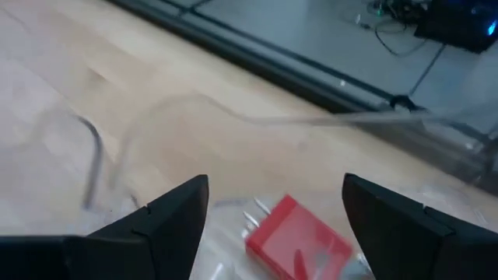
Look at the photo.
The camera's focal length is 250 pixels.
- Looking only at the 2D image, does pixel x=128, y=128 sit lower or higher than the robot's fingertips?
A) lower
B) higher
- B)
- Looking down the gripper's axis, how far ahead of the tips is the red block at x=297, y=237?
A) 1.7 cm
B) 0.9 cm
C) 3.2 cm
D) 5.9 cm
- C)
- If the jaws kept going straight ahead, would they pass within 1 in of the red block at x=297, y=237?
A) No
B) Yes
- A)
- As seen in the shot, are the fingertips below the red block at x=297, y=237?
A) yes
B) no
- B)
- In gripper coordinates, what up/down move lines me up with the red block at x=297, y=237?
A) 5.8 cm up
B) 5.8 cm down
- B)
